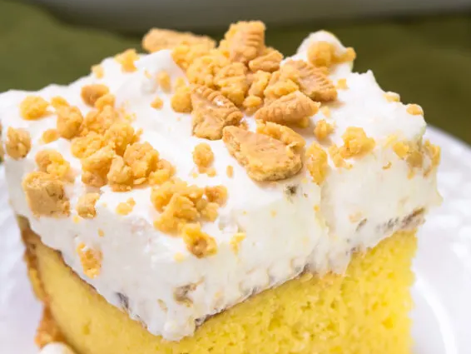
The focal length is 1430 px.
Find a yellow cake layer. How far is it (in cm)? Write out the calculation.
Pixel: (254, 343)
Endpoints: (73, 347), (407, 336)
Size in pixels = sqrt((407 - 73)^2 + (347 - 336)^2) = 334 px
Real size: about 9.2 cm
Distance = focal length * real size / size in pixels = 1430 * 9.2 / 334 = 39.4 cm
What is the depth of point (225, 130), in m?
0.37
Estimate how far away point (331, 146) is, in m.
0.37
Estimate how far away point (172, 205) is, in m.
0.35
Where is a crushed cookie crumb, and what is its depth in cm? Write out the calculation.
Pixel: (263, 152)
Endpoints: (223, 137), (300, 167)
Size in pixels = sqrt((300 - 223)^2 + (167 - 137)^2) = 83 px
Real size: about 2.1 cm
Distance = focal length * real size / size in pixels = 1430 * 2.1 / 83 = 36.2 cm
